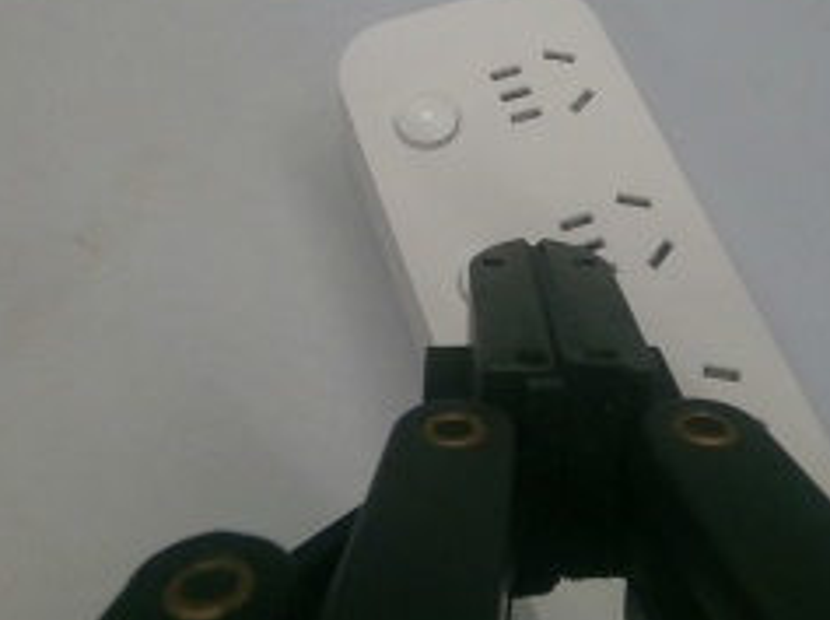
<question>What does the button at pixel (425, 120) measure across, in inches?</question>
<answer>0.6</answer>
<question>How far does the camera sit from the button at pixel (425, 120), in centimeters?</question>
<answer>17.4</answer>
